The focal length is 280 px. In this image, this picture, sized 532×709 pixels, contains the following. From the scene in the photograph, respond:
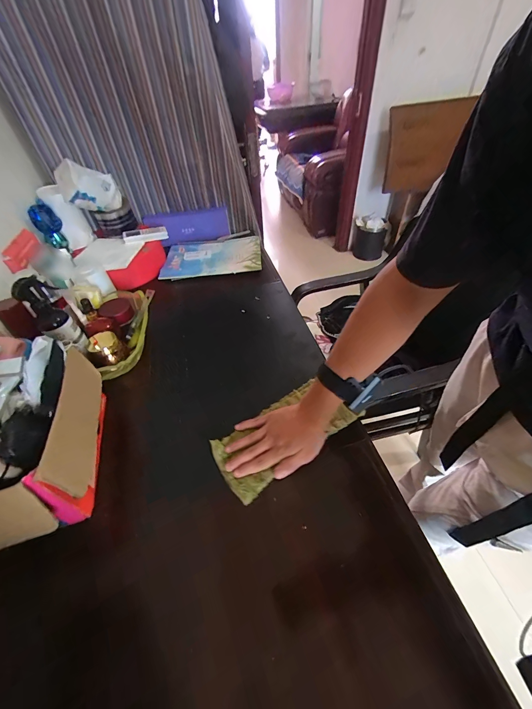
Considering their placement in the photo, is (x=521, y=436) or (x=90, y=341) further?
(x=90, y=341)

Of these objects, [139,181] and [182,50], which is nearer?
[182,50]

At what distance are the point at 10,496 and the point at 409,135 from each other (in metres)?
2.38

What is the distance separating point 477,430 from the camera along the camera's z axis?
45.5cm

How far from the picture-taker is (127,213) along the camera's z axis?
2.706 feet

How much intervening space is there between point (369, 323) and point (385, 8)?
2.11 m

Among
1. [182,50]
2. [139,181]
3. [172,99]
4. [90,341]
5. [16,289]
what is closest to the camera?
[16,289]

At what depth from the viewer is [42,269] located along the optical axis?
0.62m

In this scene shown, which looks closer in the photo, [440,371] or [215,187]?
[440,371]

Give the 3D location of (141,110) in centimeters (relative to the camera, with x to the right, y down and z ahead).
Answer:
(-33.1, -64.6, 75.0)

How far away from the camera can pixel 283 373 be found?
731 millimetres

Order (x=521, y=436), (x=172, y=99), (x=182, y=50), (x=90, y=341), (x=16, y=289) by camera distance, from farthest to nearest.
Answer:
(x=172, y=99) → (x=182, y=50) → (x=90, y=341) → (x=16, y=289) → (x=521, y=436)

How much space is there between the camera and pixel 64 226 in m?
0.73

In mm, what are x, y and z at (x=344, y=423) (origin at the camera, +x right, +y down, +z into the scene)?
(131, 116, 476)

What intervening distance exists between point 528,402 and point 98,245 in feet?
3.27

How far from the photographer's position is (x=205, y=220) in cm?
93.8

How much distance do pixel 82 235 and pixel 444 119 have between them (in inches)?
84.84

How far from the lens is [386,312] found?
0.36 metres

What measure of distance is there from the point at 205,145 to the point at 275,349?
2.012ft

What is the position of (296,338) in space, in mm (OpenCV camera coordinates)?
(81, -41, 742)

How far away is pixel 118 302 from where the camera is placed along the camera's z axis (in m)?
0.66

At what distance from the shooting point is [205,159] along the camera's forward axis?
0.81 m

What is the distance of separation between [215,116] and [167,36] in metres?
0.19
